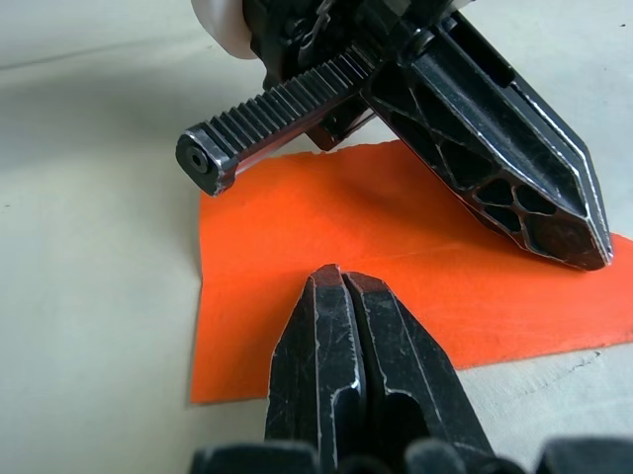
[request] Depth ordering question: the surface at (326, 140) in front of the surface at (242, 169) relative to the camera? Reply YES or NO.
[reply] NO.
[request] Depth to the surface at (516, 300), please. Reply in plain English.
[reply] It's roughly 101 mm from the lens.
[request] From where this photo was taken, how far away is the surface at (289, 41)? Reply in plain English.
[reply] 101 mm or so.
